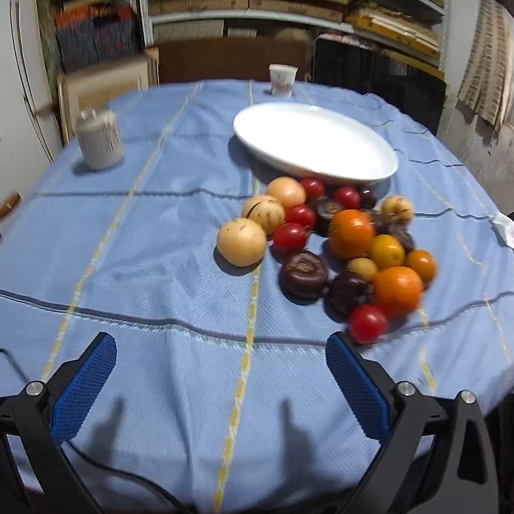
The pale yellow round fruit seen at (241,238) is approximately 4.2 centimetres in width.
Between the paper cup seen at (282,75) and the pale yellow round fruit seen at (241,238), the object deeper in the scene is the paper cup.
Going straight from the paper cup seen at (282,75) to the small orange fruit seen at (398,287) covers 59.4 centimetres.
Comparing the small orange fruit seen at (398,287) with the white plate seen at (306,141), the object at greater depth is the white plate.
